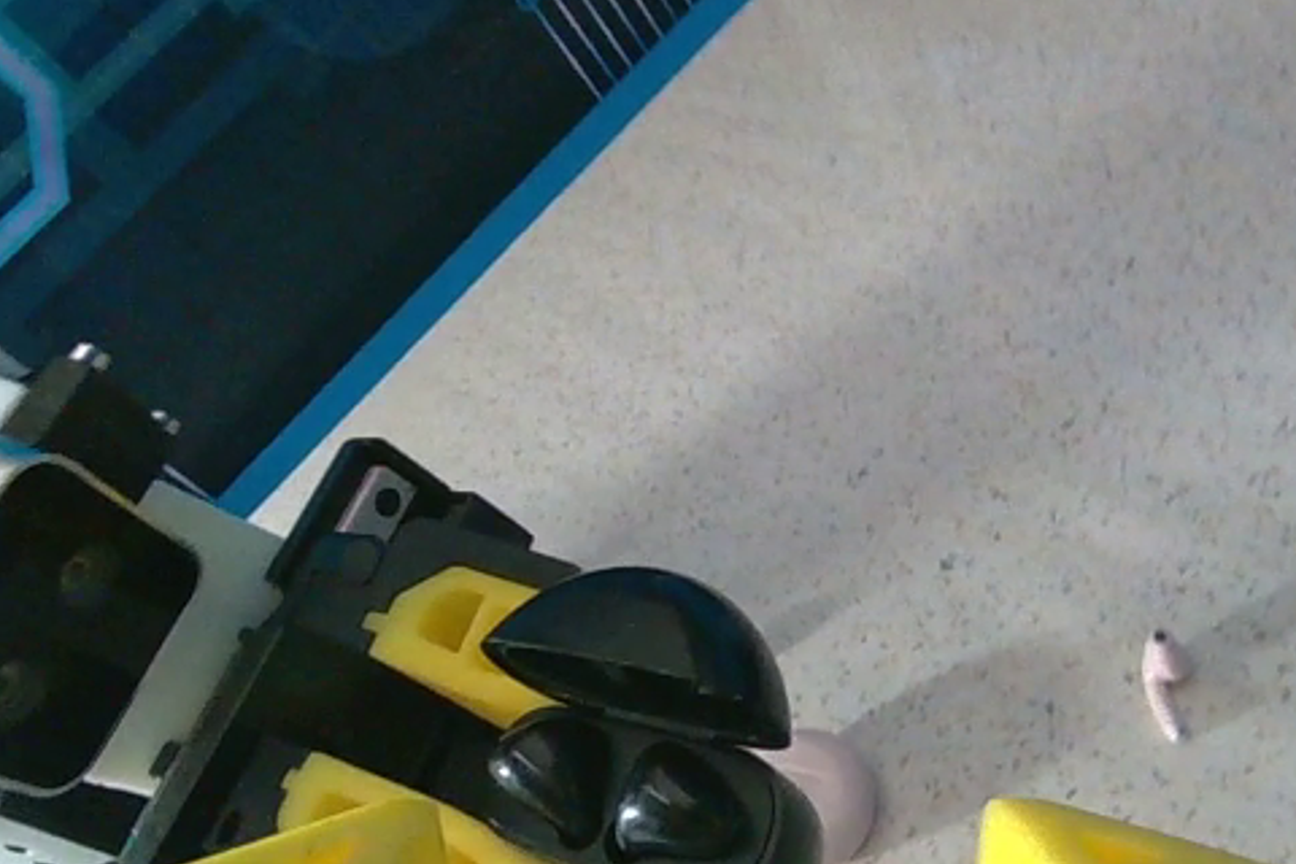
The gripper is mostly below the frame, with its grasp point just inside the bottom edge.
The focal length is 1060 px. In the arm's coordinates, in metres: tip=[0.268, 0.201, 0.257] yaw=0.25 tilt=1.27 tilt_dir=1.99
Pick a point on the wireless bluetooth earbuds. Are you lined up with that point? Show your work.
Wireless bluetooth earbuds: pixel (608, 800)
Spot straight below the gripper: below the picture
Offset right in the picture ≈ -0.030 m
Offset up in the picture ≈ 0.024 m
Picture right, in the arm's axes = (cos(yaw), sin(yaw)) = (cos(0.25), sin(0.25)) = (0.969, 0.247)
Picture up, in the arm's axes = (-sin(yaw), cos(yaw)) = (-0.247, 0.969)
Move = offset right × picture right + offset up × picture up = -0.030 × (0.969, 0.247) + 0.024 × (-0.247, 0.969) = (-0.035, 0.016) m
Goal = tip + move = (0.268, 0.201) + (-0.035, 0.016) = (0.233, 0.217) m
Length of the move = √((-0.035)² + 0.016²) = 0.038 m
Lined up (within 0.02 m)? 0.038 ≥ 0.02, so no
